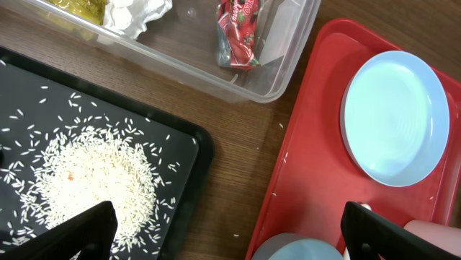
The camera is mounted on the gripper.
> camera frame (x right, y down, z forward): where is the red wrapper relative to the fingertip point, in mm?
(9, -161, 153)
